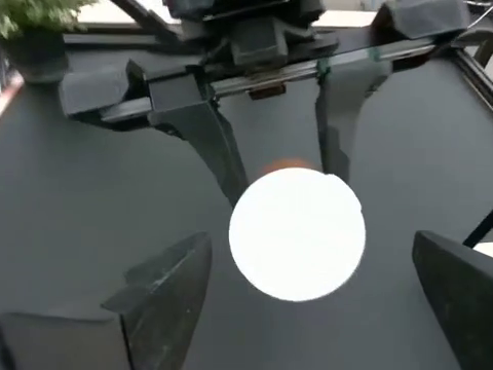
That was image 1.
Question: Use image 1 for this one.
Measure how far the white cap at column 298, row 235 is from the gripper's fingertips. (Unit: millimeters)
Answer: about 8 mm

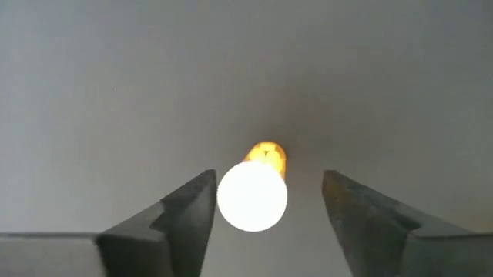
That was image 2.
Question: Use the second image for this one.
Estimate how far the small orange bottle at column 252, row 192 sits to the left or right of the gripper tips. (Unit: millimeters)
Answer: left by 8 mm

